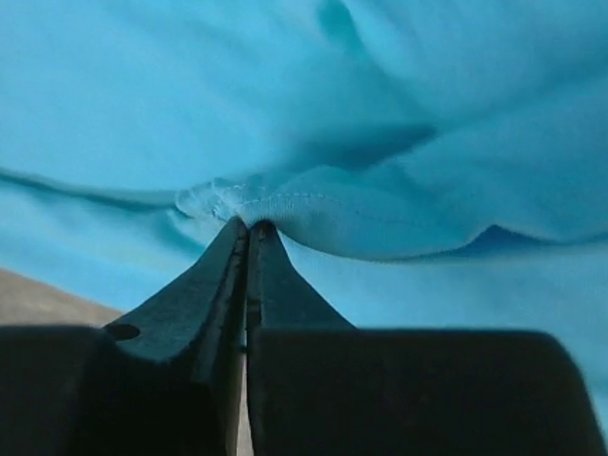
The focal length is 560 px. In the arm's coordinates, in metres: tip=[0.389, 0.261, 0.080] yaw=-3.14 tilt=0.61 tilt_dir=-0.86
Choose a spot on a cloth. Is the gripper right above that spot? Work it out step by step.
Cloth: pixel (415, 44)
Spot straight below the gripper: (329, 149)
Error right in the picture: about 0.027 m
Error up in the picture: about 0.041 m
Picture right, in the arm's axes = (cos(yaw), sin(yaw)) = (cos(-3.14), sin(-3.14)) = (-1.000, -0.002)
Picture up, in the arm's axes = (-sin(yaw), cos(yaw)) = (0.002, -1.000)
Move = error right * picture right + error up * picture up = 0.027 * (-1.000, -0.002) + 0.041 * (0.002, -1.000) = (-0.027, -0.041) m
Target = tip + move = (0.389, 0.261) + (-0.027, -0.041) = (0.362, 0.220) m
Distance to move = sqrt((-0.027)^2 + (-0.041)^2) = 0.049 m
Lined up (within 0.02 m)? 0.049 >= 0.02, so no
